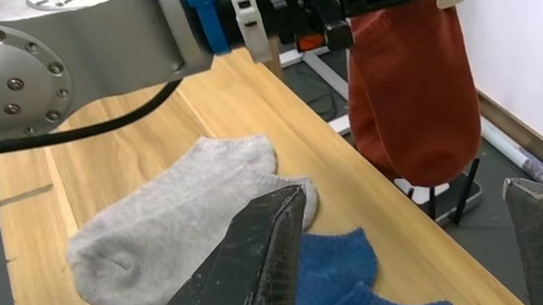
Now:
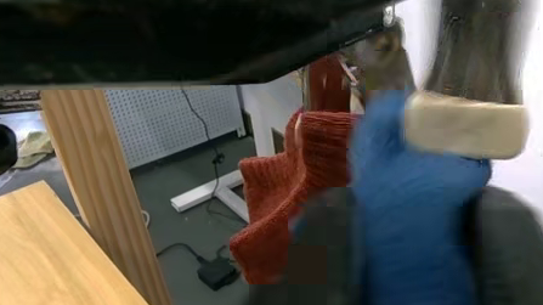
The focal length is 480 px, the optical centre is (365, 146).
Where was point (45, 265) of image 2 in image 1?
[224, 64]
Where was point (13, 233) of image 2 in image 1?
hidden
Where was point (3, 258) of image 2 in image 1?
hidden
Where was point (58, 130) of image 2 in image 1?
out of view
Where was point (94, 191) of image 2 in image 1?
hidden
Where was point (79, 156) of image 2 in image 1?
out of view
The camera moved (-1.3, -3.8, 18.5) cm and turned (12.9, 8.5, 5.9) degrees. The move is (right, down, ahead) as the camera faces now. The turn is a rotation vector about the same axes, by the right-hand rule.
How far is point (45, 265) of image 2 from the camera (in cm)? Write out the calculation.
Match in image 1: (224, 64)
Lens distortion: small
Without the rotation = (224, 64) rotated by (-12.9, -8.5, -5.9) degrees = (142, 191)
Shift in x = 142 - 45 = 97 px
Pixels from centre = 142 - 365 = -223 px
Depth = (focal length * move right - pixels from centre * move ahead) / shift = (480 * (-1.3) - (-223) * 18.5) / 97 = (-624 - (-4125.5)) / 97 = 3501.5 / 97 = 36.1 cm
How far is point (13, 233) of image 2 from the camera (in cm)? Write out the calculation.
Match in image 1: hidden, so can't triangulate
Estimated depth ≈ 38.5 cm
